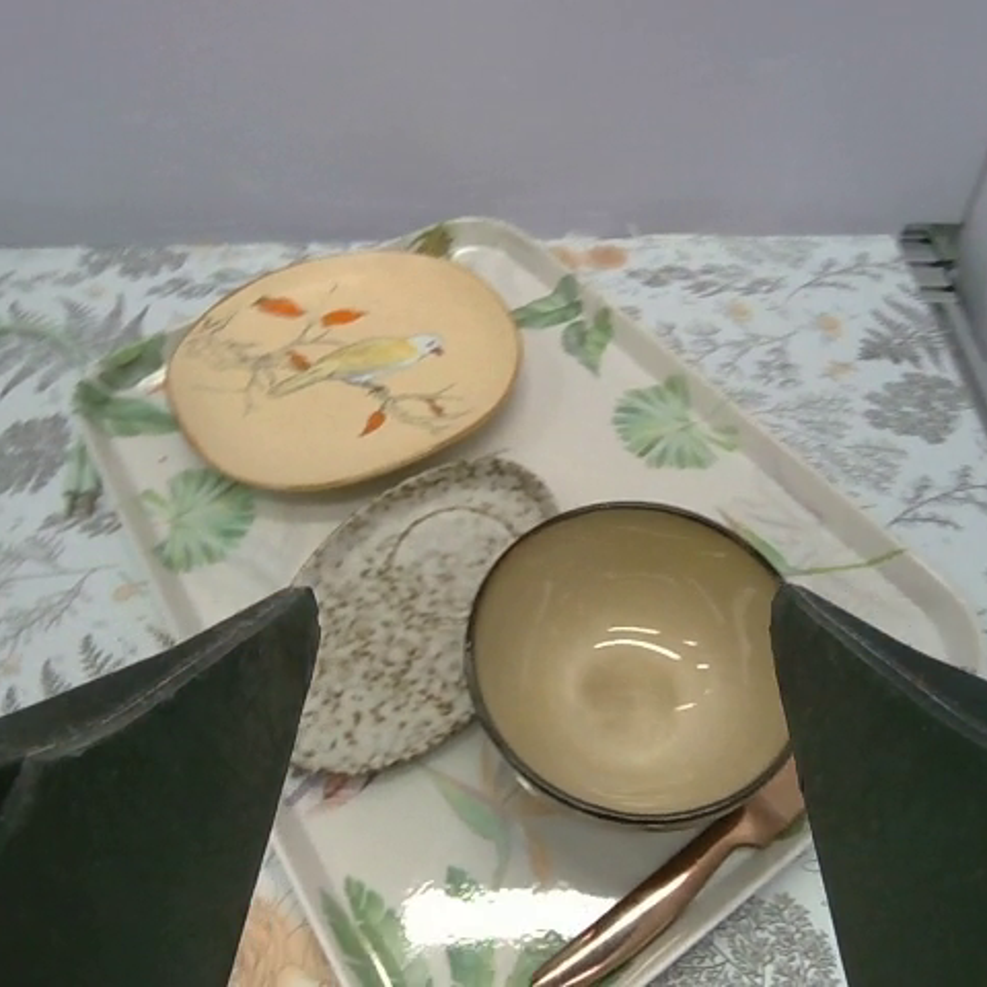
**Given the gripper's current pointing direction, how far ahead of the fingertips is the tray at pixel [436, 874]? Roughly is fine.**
1 cm

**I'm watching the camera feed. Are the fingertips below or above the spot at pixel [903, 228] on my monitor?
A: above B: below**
B: below

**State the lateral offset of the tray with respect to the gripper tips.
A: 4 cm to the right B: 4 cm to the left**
B: 4 cm to the left

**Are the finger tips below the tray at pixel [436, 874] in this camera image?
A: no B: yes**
A: no

